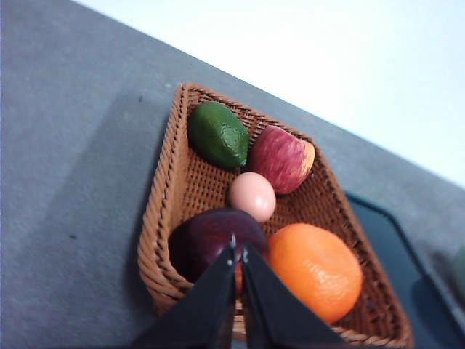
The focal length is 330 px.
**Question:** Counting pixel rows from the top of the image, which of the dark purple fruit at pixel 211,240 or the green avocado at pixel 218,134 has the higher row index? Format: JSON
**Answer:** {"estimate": "the dark purple fruit"}

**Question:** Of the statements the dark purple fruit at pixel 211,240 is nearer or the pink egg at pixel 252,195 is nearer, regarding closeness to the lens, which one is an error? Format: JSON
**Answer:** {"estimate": "the pink egg is nearer"}

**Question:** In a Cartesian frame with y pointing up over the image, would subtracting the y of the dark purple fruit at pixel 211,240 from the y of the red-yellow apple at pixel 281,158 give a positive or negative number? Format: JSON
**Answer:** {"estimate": "positive"}

